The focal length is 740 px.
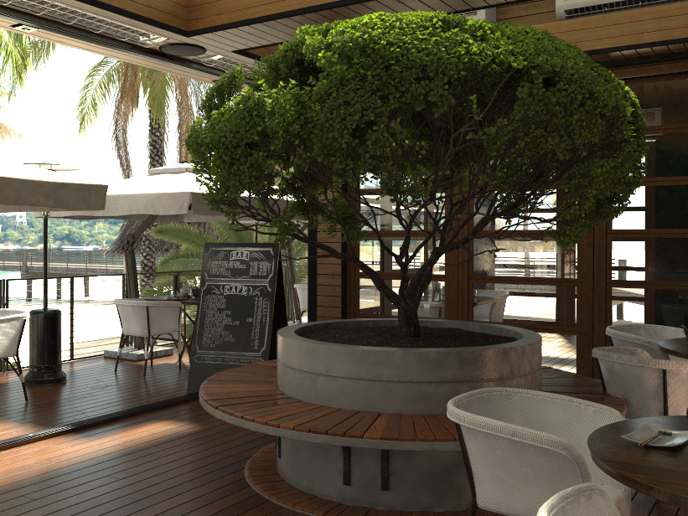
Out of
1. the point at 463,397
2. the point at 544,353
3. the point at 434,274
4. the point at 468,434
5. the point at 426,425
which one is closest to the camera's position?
the point at 468,434

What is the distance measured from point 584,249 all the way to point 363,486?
3.81m

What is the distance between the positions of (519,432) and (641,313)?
446cm

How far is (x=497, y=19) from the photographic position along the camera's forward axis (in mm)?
7102

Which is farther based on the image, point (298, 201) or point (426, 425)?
point (298, 201)

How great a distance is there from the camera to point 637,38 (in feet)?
19.8

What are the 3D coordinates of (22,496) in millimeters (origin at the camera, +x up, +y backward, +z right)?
(-1314, -4055, -1774)

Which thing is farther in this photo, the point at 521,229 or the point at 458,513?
the point at 521,229

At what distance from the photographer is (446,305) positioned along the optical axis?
7579mm

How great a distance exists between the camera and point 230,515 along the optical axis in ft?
12.6

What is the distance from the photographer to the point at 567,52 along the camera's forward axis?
3.62 m

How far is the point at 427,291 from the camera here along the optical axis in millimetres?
7690

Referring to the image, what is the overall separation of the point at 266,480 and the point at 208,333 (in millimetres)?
2736

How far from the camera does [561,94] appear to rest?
3362 millimetres

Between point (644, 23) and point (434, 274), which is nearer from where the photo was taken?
point (644, 23)

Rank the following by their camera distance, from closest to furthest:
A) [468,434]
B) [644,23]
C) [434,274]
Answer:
1. [468,434]
2. [644,23]
3. [434,274]

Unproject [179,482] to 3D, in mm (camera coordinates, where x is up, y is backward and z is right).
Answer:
(-1311, -4322, -958)

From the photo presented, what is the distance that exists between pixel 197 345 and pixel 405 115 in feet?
13.8

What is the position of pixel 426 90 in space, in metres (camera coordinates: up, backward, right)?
(0.73, -3.25, 0.36)

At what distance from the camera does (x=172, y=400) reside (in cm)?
638

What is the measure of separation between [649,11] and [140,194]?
481 cm

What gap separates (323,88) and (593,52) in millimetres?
3717

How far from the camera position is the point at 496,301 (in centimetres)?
732
